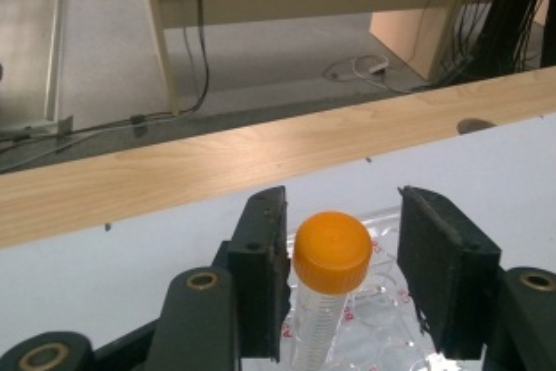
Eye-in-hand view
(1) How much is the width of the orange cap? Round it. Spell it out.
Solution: Two centimetres
